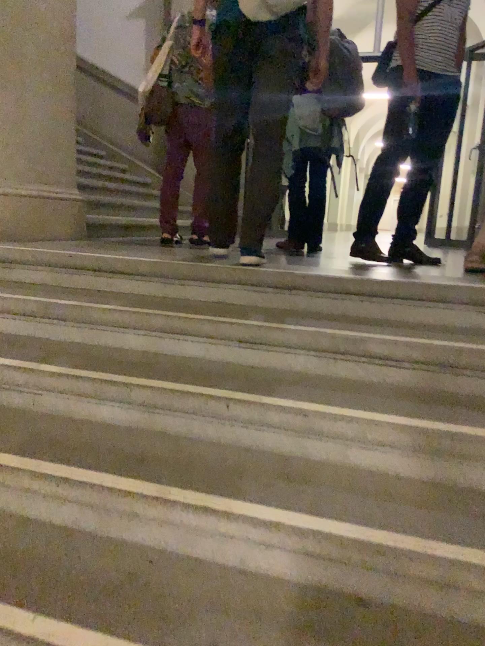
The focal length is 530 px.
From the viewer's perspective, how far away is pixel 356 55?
10.3 feet

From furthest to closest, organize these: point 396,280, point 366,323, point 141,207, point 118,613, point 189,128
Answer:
point 141,207 > point 189,128 > point 396,280 > point 366,323 > point 118,613

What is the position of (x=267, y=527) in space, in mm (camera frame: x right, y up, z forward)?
(60, -486, 1224)

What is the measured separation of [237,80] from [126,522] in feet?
6.08

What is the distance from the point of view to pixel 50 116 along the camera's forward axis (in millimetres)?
3047

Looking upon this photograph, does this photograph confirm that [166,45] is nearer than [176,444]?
No

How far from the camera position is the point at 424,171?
2.90 meters

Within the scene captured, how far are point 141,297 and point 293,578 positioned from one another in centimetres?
125

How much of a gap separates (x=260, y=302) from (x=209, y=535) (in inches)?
37.7

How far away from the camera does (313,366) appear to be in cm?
175

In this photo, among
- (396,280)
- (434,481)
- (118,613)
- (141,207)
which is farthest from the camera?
(141,207)

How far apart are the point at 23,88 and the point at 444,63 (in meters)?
2.17

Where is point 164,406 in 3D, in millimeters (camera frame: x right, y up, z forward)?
(-237, -277, 1633)

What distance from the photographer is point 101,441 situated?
1544mm

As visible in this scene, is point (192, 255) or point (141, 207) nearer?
point (192, 255)

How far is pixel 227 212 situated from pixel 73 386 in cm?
116

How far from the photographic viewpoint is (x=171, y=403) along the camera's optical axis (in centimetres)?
162

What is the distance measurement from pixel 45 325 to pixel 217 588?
1.21m

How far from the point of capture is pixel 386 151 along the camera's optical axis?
281 cm

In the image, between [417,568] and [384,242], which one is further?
[384,242]

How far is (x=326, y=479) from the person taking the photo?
138cm

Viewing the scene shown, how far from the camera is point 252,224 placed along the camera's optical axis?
227 centimetres

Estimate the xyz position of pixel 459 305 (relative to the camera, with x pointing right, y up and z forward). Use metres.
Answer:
(0.77, 0.04, 1.89)
